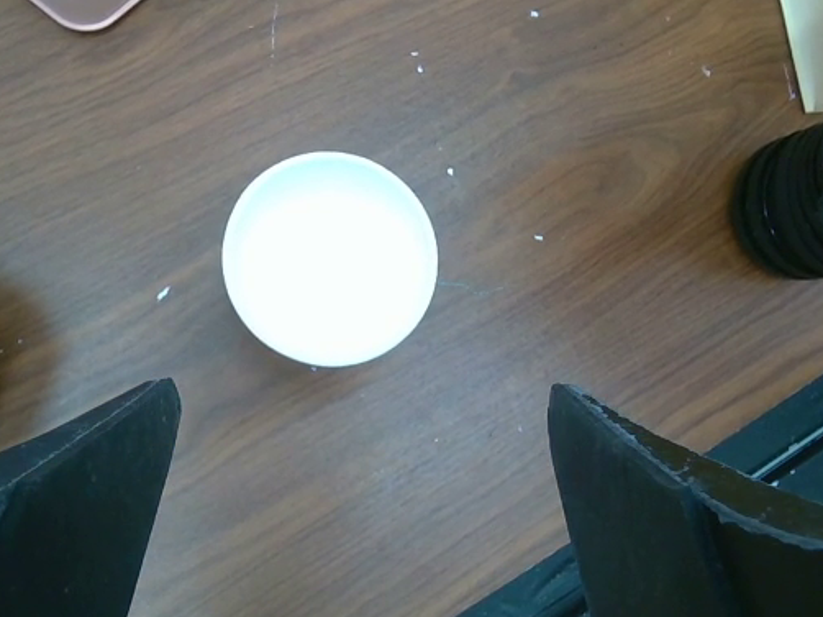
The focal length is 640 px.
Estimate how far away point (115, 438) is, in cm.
11.6
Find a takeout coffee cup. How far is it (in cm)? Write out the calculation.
Position in the image: (330, 258)
Edge pixels: (222, 259), (438, 259)
Span in pixels = 438 - 222 = 216 px
Physical span ≈ 8.9 cm
Distance from the camera = focal length × physical span / span in pixels = 640 × 8.9 / 216 = 26.4 cm
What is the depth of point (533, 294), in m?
0.37
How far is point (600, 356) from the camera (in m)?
0.38
